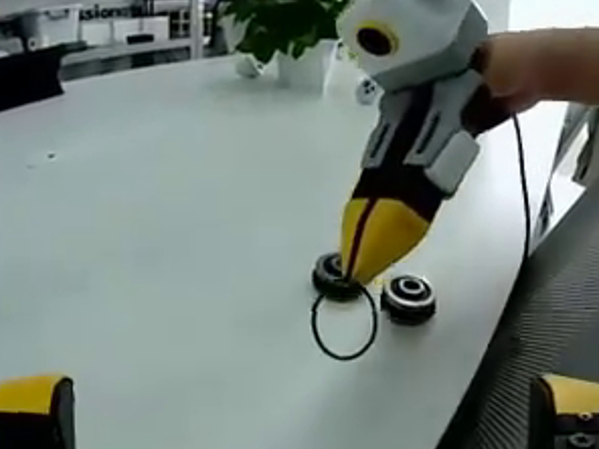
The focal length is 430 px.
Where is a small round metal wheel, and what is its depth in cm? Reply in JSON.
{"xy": [409, 298], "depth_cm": 29.9}
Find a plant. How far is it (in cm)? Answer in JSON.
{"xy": [288, 15], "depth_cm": 92.4}
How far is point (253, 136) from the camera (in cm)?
66.8
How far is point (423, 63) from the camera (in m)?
0.236
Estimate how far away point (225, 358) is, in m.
0.256
